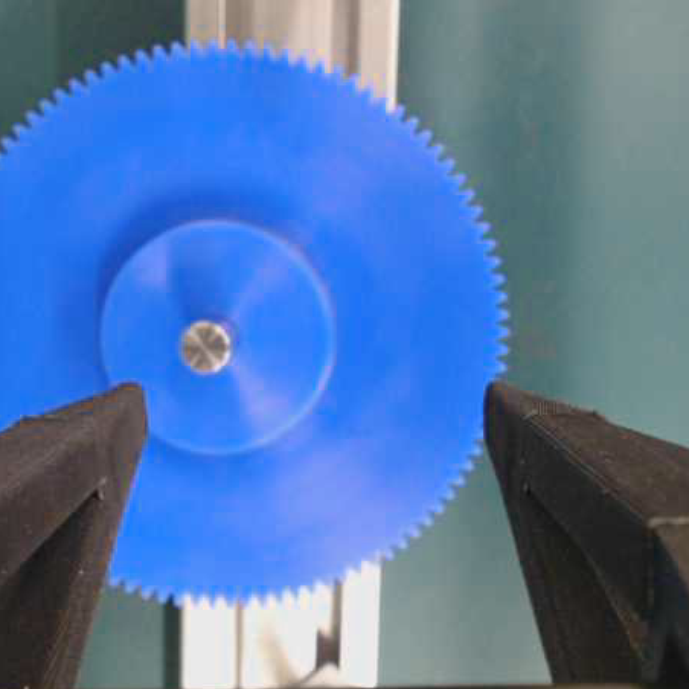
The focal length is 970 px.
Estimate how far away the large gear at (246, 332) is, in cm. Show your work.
Actual size ≈ 14.8 cm
Endpoints: (27, 122), (434, 511)
Apparent size = √((434 - 27)² + (511 - 122)²) = 563 px
Depth = focal length × actual size / apparent size = 970 × 14.8 / 563 = 25.5 cm
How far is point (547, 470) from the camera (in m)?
0.130
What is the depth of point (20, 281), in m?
0.255
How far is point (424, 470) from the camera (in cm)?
26.0
